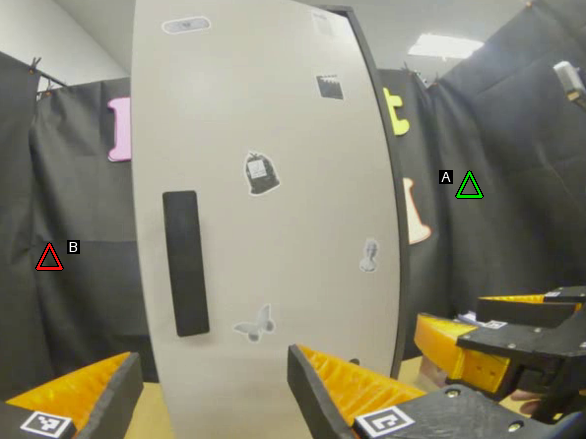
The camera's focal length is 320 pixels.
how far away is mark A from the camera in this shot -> 101.8 cm.
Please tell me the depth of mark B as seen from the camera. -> 67.3 cm.
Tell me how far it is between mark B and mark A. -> 137.7 cm.
